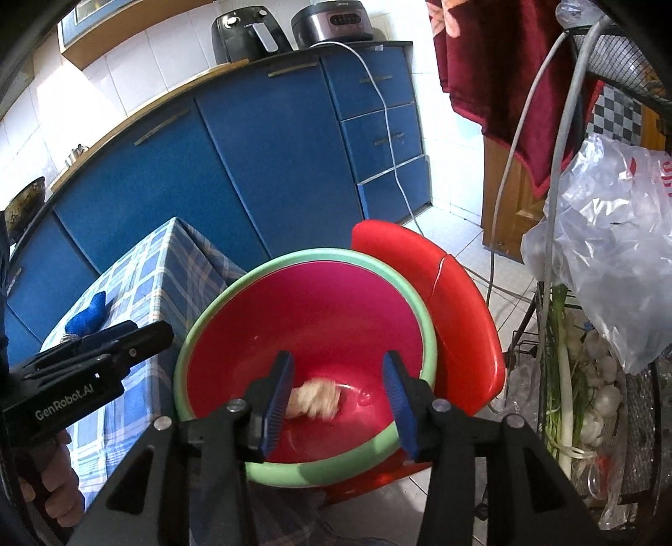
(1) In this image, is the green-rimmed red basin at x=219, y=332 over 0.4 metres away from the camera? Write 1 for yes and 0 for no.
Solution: 0
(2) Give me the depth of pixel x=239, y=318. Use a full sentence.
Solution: The depth at pixel x=239, y=318 is 0.296 metres.
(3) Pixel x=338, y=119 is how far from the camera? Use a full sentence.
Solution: Looking through the camera, pixel x=338, y=119 is about 0.675 metres away.
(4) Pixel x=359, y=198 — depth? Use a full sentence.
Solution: The distance from the camera to pixel x=359, y=198 is 0.892 metres.
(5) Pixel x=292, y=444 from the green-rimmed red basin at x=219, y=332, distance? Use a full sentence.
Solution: The 3D distance between pixel x=292, y=444 and the green-rimmed red basin at x=219, y=332 comes to 0.215 metres.
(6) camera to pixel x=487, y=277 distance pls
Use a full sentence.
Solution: In this image, the depth of pixel x=487, y=277 is roughly 0.783 metres.
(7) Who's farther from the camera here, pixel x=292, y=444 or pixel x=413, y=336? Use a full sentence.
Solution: Between pixel x=292, y=444 and pixel x=413, y=336, the one lying at greater depth is pixel x=292, y=444.
